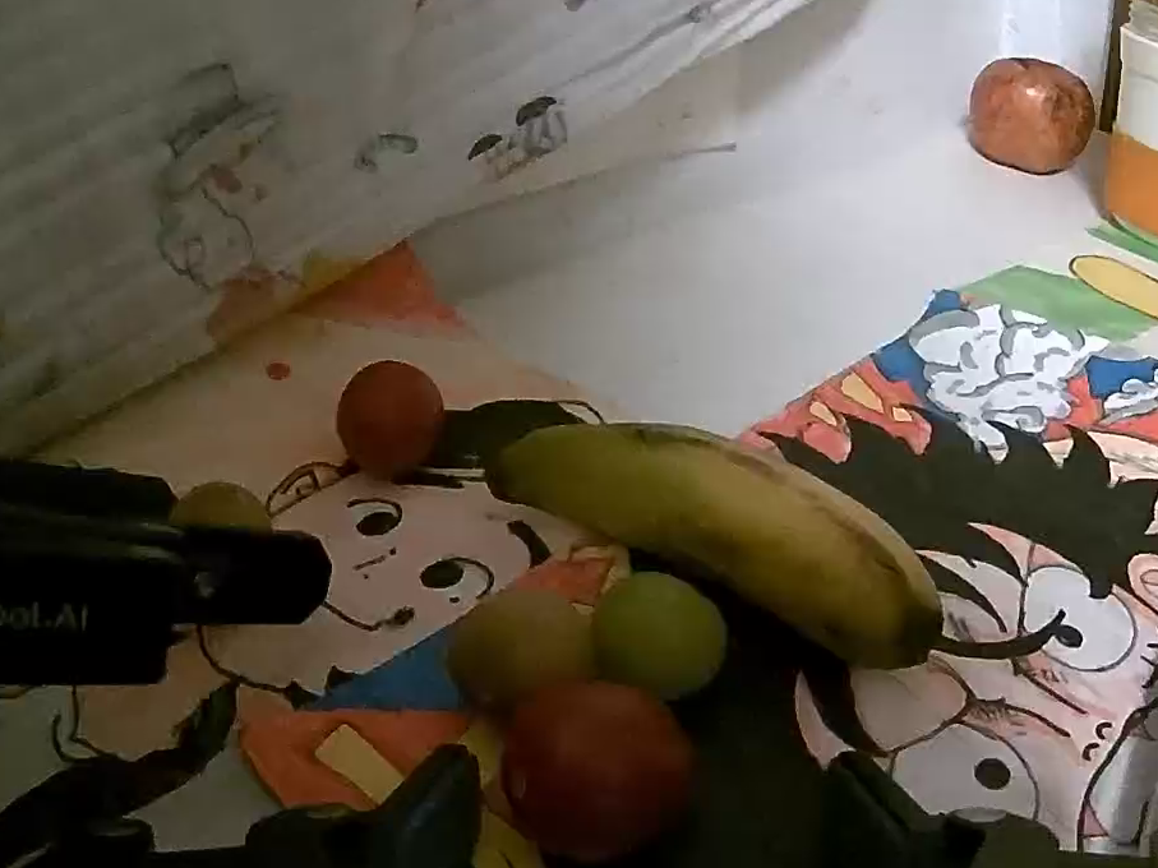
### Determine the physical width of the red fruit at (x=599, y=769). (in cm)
3.1

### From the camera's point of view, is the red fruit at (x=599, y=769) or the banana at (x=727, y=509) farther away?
banana

